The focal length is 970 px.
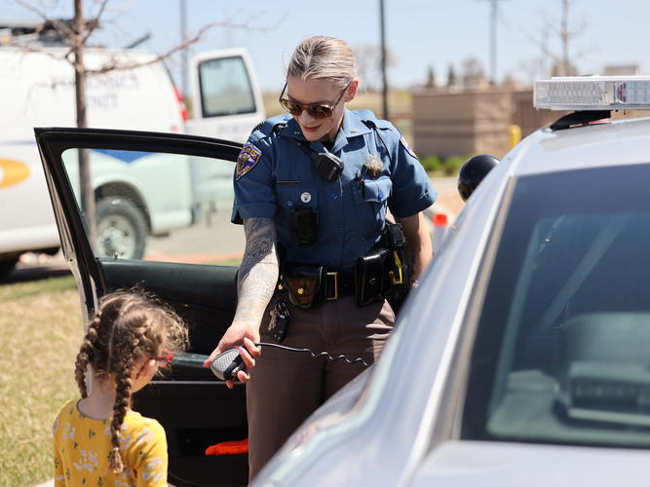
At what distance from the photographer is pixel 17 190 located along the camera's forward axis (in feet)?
29.9

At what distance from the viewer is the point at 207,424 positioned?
3297 mm

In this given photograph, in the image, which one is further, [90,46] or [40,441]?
[90,46]

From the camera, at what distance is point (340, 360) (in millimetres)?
2729

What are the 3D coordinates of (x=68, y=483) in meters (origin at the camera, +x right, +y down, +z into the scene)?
(-0.63, 0.59, 2.38)

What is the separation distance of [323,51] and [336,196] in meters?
0.40

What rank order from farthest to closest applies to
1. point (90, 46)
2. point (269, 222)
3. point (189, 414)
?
point (90, 46) → point (189, 414) → point (269, 222)

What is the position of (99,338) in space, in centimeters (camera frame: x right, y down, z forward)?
(-56, 23, 240)

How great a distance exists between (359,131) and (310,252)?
1.25ft

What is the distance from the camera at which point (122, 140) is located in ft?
10.4

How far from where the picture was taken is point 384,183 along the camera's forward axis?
2.79m

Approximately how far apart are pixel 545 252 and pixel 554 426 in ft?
1.39

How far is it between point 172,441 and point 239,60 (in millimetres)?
8764

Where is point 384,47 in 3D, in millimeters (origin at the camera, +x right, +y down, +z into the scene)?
(1202, -3971, 19738)

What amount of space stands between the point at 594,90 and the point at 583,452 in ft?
4.51

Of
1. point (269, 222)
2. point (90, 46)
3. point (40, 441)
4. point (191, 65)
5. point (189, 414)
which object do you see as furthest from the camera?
point (191, 65)

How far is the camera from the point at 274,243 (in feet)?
8.84

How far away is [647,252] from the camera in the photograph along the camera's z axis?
1.89 m

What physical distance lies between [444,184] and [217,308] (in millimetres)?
16151

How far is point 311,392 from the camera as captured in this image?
272 cm

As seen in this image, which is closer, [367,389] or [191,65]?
[367,389]

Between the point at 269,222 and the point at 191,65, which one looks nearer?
the point at 269,222

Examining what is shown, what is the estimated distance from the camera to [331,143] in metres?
2.77
